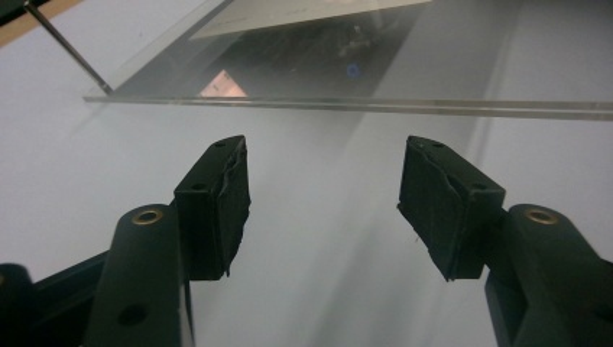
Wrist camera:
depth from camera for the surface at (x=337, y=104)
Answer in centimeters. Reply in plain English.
The distance between the lens and the surface at (x=337, y=104) is 21.7 centimeters.

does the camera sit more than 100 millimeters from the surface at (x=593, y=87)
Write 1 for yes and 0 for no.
1

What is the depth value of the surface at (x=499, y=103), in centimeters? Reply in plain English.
The surface at (x=499, y=103) is at a depth of 20.5 centimeters.

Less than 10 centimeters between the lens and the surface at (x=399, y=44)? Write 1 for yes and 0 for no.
0

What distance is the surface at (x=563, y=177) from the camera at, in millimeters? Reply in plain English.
The surface at (x=563, y=177) appears at a camera distance of 169 millimeters.

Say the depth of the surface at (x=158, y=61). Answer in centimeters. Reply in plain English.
The depth of the surface at (x=158, y=61) is 26.7 centimeters.

